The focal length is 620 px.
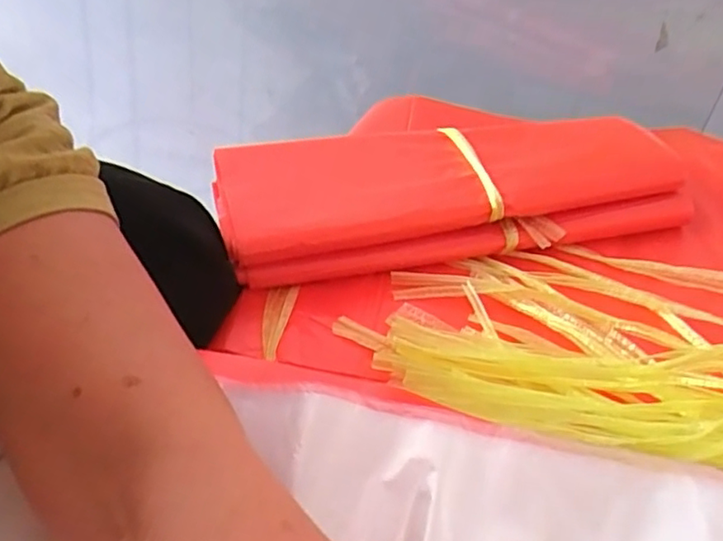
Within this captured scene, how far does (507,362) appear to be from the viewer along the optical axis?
361mm

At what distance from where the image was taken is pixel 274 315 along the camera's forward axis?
0.404 metres

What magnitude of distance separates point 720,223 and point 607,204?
107 millimetres

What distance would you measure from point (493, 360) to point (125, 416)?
0.744 feet

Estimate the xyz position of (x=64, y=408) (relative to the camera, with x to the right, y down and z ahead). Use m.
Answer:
(-0.096, 0.045, 0.201)

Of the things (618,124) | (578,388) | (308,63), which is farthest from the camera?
(308,63)

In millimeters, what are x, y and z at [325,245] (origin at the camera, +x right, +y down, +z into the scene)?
(-24, -17, 418)

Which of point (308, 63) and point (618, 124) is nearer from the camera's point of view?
point (618, 124)

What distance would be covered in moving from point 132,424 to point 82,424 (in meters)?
0.020

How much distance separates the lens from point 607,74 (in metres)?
0.702

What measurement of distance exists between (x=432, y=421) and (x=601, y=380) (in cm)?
16.1

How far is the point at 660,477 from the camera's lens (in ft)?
0.706

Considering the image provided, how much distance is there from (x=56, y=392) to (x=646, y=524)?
199 millimetres

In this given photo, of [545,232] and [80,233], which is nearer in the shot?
[80,233]

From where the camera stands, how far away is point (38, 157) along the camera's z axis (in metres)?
0.268

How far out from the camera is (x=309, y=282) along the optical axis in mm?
437

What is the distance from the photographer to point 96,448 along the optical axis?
193 millimetres

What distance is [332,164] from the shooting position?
44.8 centimetres

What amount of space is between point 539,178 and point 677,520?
0.298m

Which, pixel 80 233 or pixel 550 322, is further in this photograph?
pixel 550 322

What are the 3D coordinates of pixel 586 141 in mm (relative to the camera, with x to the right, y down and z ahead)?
(184, -105, 505)

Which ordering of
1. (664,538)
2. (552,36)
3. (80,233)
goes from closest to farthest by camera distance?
(664,538), (80,233), (552,36)

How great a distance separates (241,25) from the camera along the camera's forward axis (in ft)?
3.139
